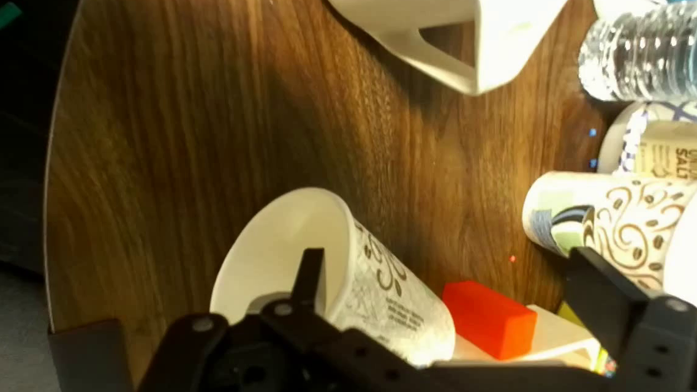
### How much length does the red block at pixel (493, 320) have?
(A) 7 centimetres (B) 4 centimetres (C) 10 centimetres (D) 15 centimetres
A

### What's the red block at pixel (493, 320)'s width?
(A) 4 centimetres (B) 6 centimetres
A

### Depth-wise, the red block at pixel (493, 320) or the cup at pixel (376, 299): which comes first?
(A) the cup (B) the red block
A

